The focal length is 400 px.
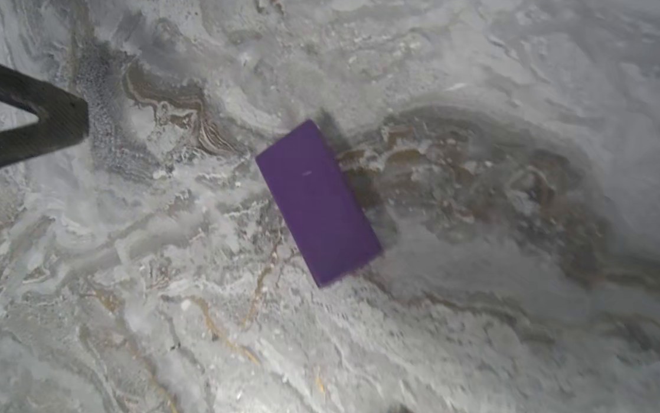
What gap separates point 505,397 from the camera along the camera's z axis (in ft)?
0.482

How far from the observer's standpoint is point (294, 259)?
0.573 feet

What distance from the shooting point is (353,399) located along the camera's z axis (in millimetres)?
159

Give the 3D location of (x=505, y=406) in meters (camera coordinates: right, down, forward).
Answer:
(0.067, 0.071, 0.146)

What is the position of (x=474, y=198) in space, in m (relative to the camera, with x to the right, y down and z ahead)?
(0.058, -0.002, 0.162)

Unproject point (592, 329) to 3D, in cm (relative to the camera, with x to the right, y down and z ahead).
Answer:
(9.7, 4.3, 14.4)

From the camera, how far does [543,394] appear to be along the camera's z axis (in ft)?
0.473

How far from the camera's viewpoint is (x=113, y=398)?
184 millimetres

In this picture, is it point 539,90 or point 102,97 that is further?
point 102,97

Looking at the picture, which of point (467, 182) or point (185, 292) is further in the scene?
point (185, 292)

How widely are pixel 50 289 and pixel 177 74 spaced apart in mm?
123

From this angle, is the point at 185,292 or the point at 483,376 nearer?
the point at 483,376

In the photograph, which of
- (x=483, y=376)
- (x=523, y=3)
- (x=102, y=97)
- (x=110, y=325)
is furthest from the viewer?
(x=102, y=97)

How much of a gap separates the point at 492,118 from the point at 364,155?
0.054 meters

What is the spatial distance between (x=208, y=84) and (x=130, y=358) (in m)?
0.130

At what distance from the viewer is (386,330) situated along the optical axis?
161mm

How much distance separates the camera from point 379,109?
0.581 ft

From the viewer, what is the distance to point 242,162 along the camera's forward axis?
188 millimetres

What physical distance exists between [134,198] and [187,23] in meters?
0.086

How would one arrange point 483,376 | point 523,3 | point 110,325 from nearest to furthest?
point 483,376, point 523,3, point 110,325

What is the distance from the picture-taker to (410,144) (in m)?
0.172

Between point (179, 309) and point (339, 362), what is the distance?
0.260 ft

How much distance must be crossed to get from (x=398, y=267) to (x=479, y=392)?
5.4 cm
